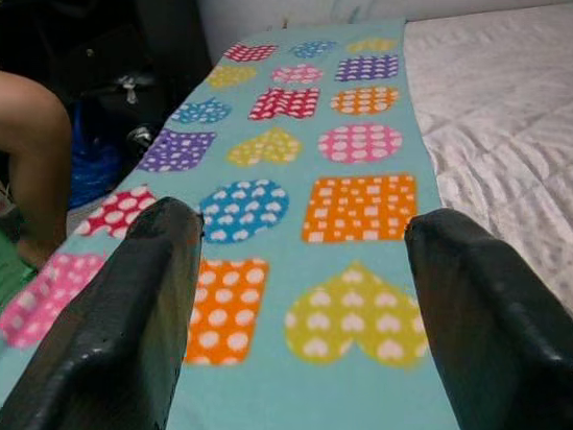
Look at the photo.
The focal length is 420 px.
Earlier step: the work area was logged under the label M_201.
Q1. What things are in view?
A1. Patterned teal fabric, white quilted fabric, two dark gripper fingers, part of a person's bare limb, a blue item, dark background items

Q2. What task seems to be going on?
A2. Unclear; perhaps handling the fabric

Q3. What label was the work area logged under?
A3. M_201

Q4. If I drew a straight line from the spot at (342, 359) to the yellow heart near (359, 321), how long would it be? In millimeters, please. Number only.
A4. 43

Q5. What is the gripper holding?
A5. The gripper is open and isn't holding anything.

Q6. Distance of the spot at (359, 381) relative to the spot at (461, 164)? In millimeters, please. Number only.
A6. 364

